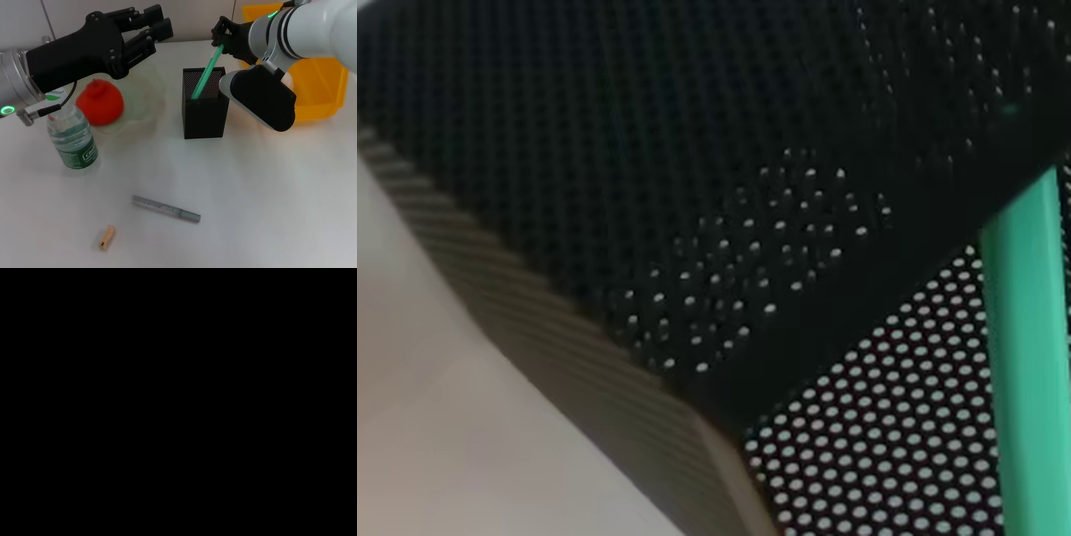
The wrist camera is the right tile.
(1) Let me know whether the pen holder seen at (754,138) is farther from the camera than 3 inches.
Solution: Yes.
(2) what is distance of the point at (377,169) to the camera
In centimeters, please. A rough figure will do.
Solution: 19 centimeters.
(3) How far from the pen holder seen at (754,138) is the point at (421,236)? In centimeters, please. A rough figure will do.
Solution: 8 centimeters.
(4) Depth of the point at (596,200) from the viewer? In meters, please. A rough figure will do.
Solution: 0.15 meters.
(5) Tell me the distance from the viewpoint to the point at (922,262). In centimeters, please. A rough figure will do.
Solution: 12 centimeters.
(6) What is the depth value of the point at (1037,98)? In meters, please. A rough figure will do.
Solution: 0.14 meters.
